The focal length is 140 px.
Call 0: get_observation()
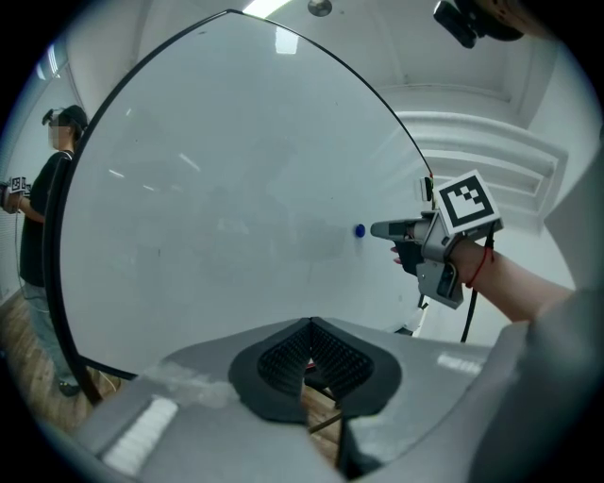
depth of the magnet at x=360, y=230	30.1 cm
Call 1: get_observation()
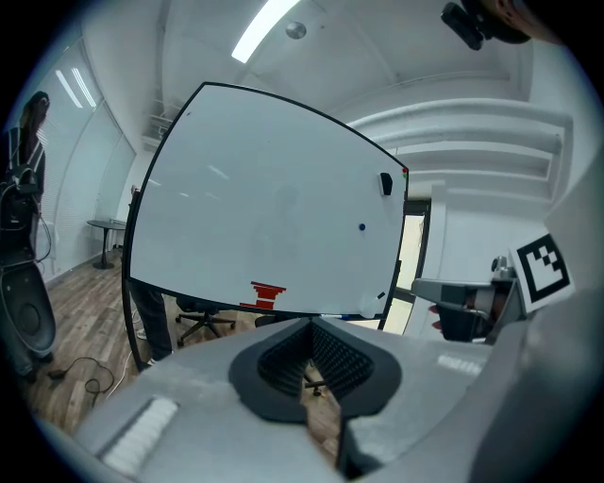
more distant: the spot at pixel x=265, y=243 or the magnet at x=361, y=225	The magnet at x=361, y=225
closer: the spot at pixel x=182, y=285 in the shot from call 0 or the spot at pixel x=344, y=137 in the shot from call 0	The spot at pixel x=182, y=285 in the shot from call 0
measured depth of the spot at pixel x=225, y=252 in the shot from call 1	44.5 cm
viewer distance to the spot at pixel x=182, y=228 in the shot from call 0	14.9 cm
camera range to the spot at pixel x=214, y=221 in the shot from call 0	17.0 cm
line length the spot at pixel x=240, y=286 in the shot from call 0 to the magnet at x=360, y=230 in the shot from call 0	25.8 cm
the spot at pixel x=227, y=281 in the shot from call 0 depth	18.2 cm
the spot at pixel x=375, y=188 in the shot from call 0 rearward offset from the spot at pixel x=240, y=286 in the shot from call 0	14.4 cm
